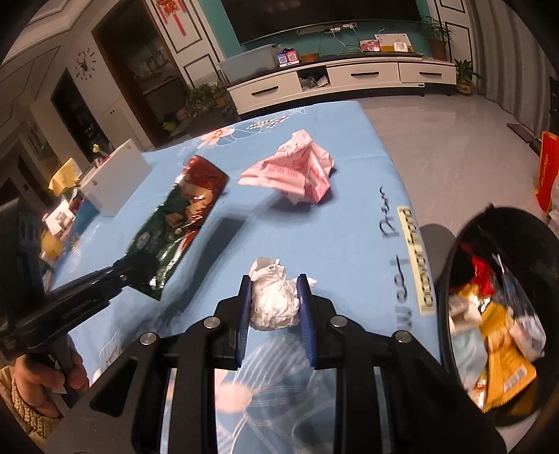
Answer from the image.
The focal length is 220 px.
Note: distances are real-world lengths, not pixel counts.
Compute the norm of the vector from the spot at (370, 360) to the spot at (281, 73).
Straight line: 71.4 inches.

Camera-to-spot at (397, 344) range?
I'd estimate 2.5 inches.

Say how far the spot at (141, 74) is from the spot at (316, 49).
It comes to 112.9 inches.

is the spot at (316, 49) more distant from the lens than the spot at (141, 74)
No.

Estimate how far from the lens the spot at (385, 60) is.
Maybe 44.5 inches.

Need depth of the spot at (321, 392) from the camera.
About 4.5 inches from the camera.

